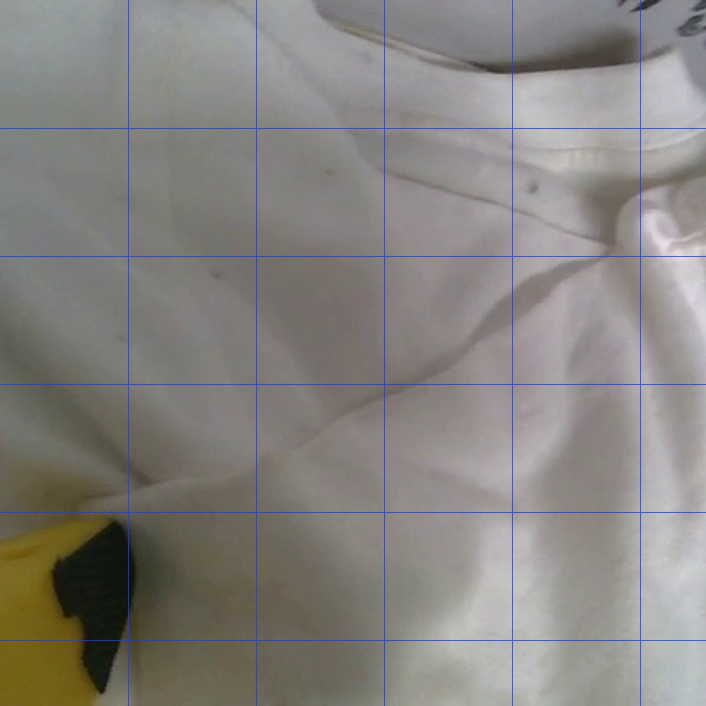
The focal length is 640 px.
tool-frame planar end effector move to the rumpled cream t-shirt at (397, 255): 0.6 cm to the left; 2.3 cm up
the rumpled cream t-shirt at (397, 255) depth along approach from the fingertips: 6.7 cm
